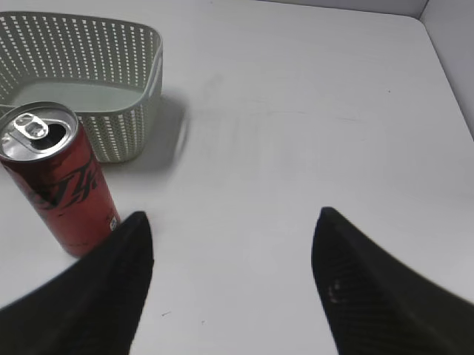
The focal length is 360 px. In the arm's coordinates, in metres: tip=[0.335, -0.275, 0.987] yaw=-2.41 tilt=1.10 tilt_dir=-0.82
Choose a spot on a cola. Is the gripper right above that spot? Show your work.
Cola: at (63, 186)
Spot straight below the gripper: below the image
Error right in the image ≈ -0.119 m
Error up in the image ≈ 0.091 m
Image right, in the arm's axes = (cos(yaw), sin(yaw)) = (cos(-2.41), sin(-2.41)) = (-0.744, -0.668)
Image up, in the arm's axes = (-sin(yaw), cos(yaw)) = (0.668, -0.744)
Move = error right * image right + error up * image up = -0.119 * (-0.744, -0.668) + 0.091 * (0.668, -0.744) = (0.149, 0.012) m
New position = tip + move = (0.335, -0.275) + (0.149, 0.012) = (0.484, -0.263) m
Distance to move = sqrt(0.149^2 + 0.012^2) = 0.149 m
Lined up (within 0.02 m)? 0.149 >= 0.02, so no
